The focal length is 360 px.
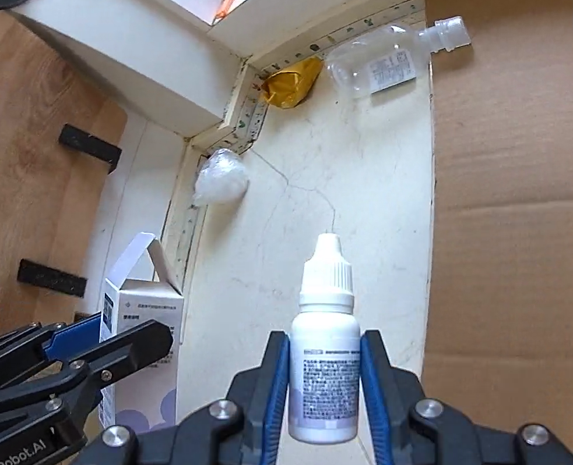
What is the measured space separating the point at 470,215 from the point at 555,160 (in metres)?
0.070

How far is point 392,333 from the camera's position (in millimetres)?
236

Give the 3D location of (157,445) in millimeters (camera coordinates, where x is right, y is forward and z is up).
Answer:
(-33, 71, -50)

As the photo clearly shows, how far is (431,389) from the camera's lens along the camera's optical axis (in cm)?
19.5

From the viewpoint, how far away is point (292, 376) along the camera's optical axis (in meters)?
0.110

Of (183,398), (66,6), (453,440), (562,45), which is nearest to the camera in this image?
(453,440)

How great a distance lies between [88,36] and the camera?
0.303 metres

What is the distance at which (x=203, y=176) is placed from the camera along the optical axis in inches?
15.60

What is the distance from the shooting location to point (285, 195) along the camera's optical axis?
364mm

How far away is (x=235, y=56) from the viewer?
449 mm

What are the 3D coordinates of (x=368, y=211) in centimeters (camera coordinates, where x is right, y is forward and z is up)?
(6.6, 28.4, 1.7)

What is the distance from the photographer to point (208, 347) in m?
0.382

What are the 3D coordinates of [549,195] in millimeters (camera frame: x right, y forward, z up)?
(160, 175, 25)

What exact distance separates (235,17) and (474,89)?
30.0 cm

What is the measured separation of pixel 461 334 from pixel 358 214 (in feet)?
0.434

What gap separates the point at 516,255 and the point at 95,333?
246mm

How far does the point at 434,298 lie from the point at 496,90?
163 mm

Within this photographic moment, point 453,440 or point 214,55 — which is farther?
point 214,55

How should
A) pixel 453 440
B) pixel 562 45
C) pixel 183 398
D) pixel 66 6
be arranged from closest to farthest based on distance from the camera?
pixel 453 440, pixel 562 45, pixel 66 6, pixel 183 398

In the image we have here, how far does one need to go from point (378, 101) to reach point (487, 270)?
0.195m

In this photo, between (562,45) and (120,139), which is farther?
(120,139)

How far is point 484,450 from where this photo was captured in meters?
0.061

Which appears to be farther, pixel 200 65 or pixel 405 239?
pixel 200 65
